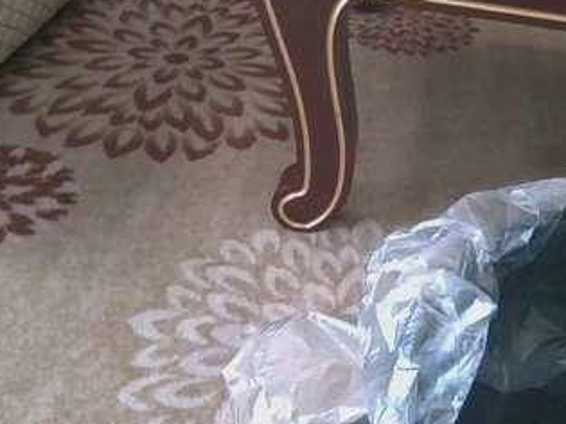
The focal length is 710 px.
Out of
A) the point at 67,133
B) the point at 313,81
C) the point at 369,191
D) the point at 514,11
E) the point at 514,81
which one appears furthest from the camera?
the point at 514,81

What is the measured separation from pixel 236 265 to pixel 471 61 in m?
0.68

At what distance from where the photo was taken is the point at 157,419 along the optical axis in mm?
677

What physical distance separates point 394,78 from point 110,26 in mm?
516

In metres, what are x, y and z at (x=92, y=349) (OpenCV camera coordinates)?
(-0.195, 0.144, 0.745)

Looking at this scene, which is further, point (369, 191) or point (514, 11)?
point (369, 191)

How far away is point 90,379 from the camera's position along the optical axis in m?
0.71

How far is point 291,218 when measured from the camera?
89.3 cm

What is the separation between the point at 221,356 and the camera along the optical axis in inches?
29.17

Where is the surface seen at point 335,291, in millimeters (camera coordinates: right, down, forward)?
(62, 94, 822)

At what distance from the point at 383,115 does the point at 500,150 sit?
19.1 cm

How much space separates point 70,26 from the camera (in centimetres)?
131.9

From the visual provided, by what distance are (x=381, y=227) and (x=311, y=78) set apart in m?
0.23

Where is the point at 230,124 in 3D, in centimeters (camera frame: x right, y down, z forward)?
(-7.5, -12.8, 109.4)

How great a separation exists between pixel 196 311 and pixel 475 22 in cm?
93.3

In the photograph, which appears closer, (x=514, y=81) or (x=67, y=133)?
(x=67, y=133)

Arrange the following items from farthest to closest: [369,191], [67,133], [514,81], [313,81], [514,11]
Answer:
[514,81] > [67,133] > [369,191] > [313,81] > [514,11]

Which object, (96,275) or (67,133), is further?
(67,133)

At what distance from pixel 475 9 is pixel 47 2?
2.592 ft

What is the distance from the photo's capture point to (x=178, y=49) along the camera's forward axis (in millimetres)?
1270

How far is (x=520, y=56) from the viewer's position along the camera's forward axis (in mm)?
1320

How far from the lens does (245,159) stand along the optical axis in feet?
3.36

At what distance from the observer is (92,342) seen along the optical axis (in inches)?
29.61
